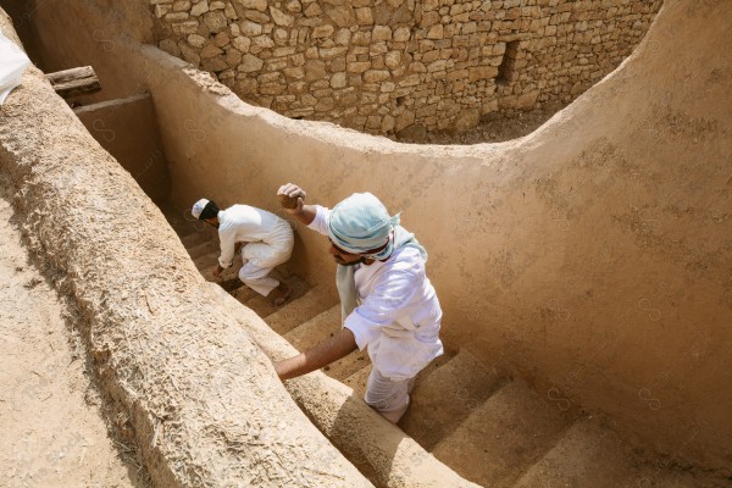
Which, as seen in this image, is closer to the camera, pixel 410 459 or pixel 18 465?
pixel 18 465

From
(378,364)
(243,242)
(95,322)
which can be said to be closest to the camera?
(95,322)

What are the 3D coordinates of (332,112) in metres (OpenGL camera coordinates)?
(-0.40, 1.56, -6.27)

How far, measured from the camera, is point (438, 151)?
3324 millimetres

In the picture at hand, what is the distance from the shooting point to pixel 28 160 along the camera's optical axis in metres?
2.61

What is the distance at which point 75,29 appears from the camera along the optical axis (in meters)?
6.21

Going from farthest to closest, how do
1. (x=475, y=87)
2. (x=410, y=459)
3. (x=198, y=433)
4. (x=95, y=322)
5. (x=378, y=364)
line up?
(x=475, y=87) > (x=378, y=364) > (x=410, y=459) > (x=95, y=322) > (x=198, y=433)

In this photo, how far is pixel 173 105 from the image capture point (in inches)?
199

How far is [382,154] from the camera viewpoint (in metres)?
3.60

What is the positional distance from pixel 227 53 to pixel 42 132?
3005mm

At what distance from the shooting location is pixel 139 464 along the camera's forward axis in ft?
5.36

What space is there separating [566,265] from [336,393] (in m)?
1.38

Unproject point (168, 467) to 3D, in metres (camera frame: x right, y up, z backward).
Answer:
(-0.55, -0.62, -1.47)

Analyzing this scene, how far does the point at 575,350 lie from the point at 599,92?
1379mm

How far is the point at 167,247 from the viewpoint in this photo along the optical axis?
2.15 metres

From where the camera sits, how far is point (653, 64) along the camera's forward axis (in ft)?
7.62

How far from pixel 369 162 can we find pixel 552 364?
69.4 inches

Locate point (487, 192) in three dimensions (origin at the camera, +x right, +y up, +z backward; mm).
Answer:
(707, 302, -3062)

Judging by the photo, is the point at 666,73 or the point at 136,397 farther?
the point at 666,73

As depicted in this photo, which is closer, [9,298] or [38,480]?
[38,480]

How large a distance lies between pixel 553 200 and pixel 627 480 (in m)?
1.51

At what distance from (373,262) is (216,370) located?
99 centimetres

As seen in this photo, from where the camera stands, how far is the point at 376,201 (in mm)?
2354
